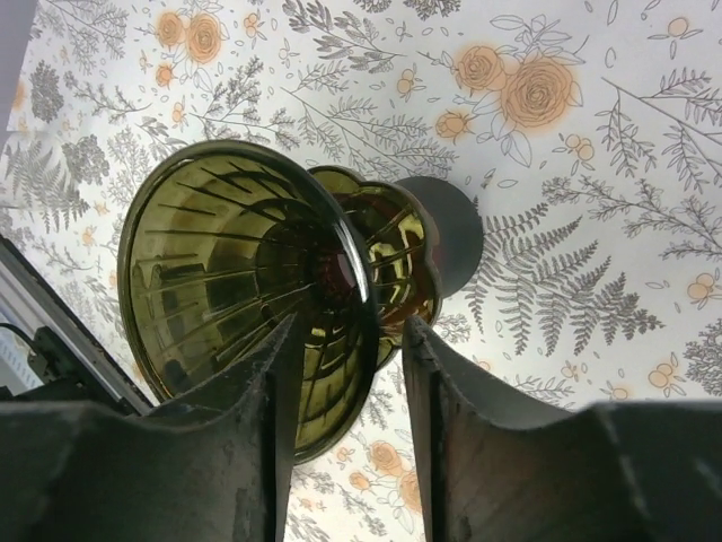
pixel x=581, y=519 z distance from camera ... 39 millimeters
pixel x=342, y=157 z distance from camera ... 342 millimeters
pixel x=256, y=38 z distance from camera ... 356 millimeters
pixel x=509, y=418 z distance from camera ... 67 millimeters
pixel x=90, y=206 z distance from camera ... 479 millimeters
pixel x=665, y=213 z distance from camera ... 260 millimeters
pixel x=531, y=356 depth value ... 308 millimeters
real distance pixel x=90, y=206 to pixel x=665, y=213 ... 524 millimeters
